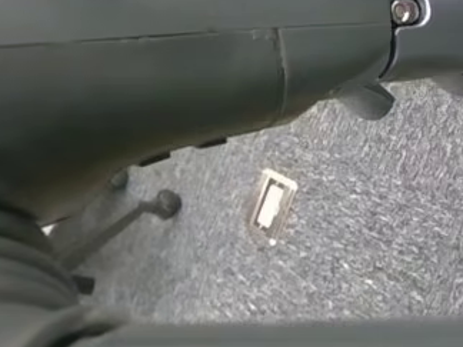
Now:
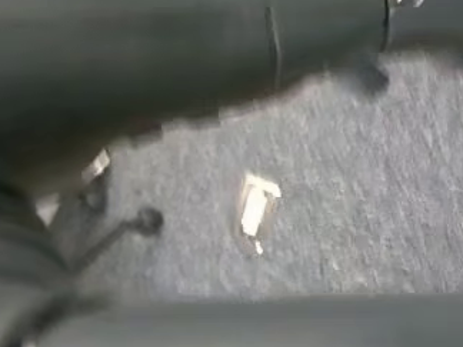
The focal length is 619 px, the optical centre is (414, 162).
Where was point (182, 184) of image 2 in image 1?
[201, 169]
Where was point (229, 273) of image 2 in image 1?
[241, 261]
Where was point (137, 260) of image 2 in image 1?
[153, 241]
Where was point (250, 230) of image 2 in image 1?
[265, 221]
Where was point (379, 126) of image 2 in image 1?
[398, 129]
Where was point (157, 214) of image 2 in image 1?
[176, 197]
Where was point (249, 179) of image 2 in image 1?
[266, 169]
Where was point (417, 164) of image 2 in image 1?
[434, 172]
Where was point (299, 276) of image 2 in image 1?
[309, 271]
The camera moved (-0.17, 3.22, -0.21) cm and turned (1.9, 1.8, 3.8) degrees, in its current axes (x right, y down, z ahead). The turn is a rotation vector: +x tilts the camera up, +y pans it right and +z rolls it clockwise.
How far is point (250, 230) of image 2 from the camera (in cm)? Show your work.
Match in image 1: (265, 221)
Lens distortion: small
With the camera's turn undone = (265, 221) rotated by (-1.9, -1.8, -3.8) degrees = (249, 253)
Disparity in y = 253 - 230 = 23 px
Pixels from centre = 253 - 162 = 91 px
Depth = (focal length * move down - pixels from centre * move ahead) / disparity = (619 * 3.22 - 91 * (-0.21)) / 23 = (1993.18 - (-19.11)) / 23 = 2012.29 / 23 = 87.5 cm
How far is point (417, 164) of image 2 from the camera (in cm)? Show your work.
Match in image 1: (434, 172)
Lens distortion: small
With the camera's turn undone = (434, 172) rotated by (-1.9, -1.8, -3.8) degrees = (416, 192)
Disparity in y = 192 - 164 = 28 px
Pixels from centre = 192 - 162 = 30 px
Depth = (focal length * move down - pixels from centre * move ahead) / disparity = (619 * 3.22 - 30 * (-0.21)) / 28 = (1993.18 - (-6.3)) / 28 = 1999.48 / 28 = 71.4 cm
